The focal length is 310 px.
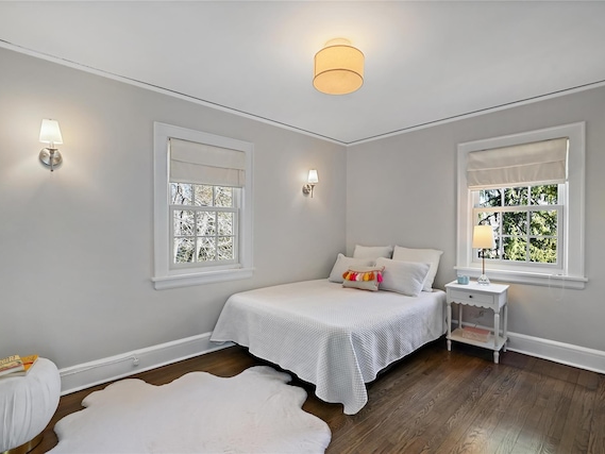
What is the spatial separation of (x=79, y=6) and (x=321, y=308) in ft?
8.44

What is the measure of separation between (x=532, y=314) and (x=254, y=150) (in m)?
3.27

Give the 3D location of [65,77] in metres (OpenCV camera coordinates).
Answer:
(-1.79, -1.13, 2.30)

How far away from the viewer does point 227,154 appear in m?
3.23

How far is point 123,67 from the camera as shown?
242cm

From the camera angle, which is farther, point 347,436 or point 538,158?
point 538,158

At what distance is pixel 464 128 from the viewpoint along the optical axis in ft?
11.7

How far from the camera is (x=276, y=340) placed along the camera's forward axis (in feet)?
8.35

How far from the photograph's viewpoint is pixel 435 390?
245 cm

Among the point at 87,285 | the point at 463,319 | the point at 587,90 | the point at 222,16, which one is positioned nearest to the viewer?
the point at 222,16

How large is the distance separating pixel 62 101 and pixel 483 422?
3.70 m

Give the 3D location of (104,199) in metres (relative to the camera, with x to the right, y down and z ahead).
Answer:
(-1.61, -0.22, 2.50)

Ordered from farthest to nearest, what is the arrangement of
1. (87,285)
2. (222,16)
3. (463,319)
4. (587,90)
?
1. (463,319)
2. (587,90)
3. (87,285)
4. (222,16)

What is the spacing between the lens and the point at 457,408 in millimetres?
2211

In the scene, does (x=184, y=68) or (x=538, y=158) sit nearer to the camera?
(x=184, y=68)

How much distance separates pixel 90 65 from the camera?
7.76 feet

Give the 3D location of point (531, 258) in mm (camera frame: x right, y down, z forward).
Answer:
(2292, 321, 3238)

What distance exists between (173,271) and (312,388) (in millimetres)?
1613

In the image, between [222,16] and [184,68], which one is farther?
[184,68]

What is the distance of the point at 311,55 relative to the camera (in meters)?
2.27

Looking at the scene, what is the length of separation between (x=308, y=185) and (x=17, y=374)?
3.23 metres

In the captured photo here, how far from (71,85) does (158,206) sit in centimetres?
111

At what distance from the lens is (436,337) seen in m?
3.20
